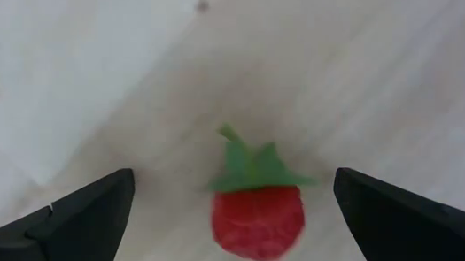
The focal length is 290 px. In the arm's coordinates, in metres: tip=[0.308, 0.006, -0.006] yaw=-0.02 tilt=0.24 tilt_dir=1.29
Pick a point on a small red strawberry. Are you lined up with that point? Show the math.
Small red strawberry: pixel (259, 218)
Going straight down, the gripper lands at: (237, 183)
Gap right in the image ~ 0.003 m
Gap up in the image ~ -0.004 m
Image right, in the arm's axes = (cos(yaw), sin(yaw)) = (cos(-0.02), sin(-0.02)) = (1.000, -0.020)
Image up, in the arm's axes = (-sin(yaw), cos(yaw)) = (0.020, 1.000)
Move = gap right * image right + gap up * image up = 0.003 * (1.000, -0.020) + (-0.004) * (0.020, 1.000) = (0.003, -0.004) m
New position = tip + move = (0.308, 0.006) + (0.003, -0.004) = (0.311, 0.002) m
Length of the move = sqrt(0.003**2 + (-0.004)**2) = 0.005 m
Lined up (within 0.02 m)? 0.005 < 0.02, so yes
